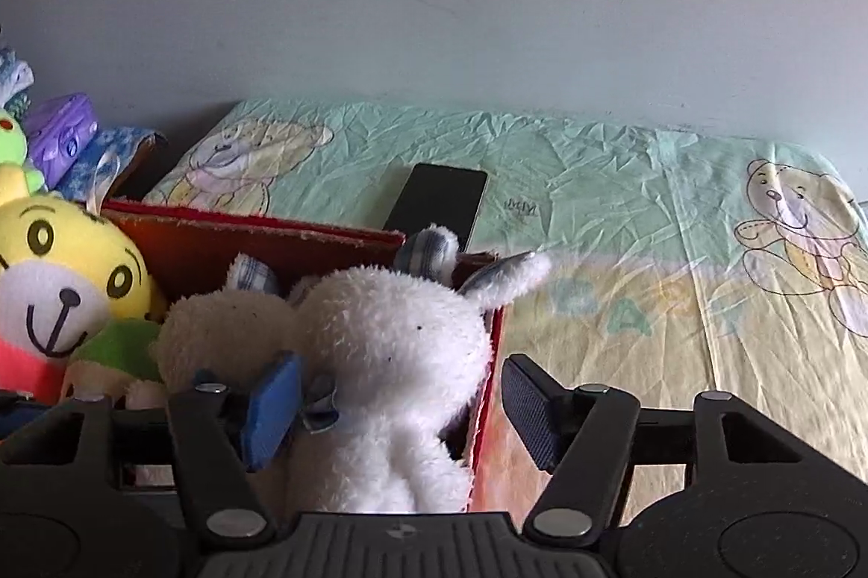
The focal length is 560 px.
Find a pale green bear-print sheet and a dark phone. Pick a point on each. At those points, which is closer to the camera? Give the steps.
Pale green bear-print sheet: pixel (725, 264), depth ≈ 42.8 cm
Dark phone: pixel (439, 194), depth ≈ 50.8 cm
Comparison: 42.8 < 50.8
Closer to the camera: pale green bear-print sheet
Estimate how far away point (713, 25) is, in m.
0.524
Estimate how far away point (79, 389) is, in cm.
22.2
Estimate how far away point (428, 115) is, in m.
0.648
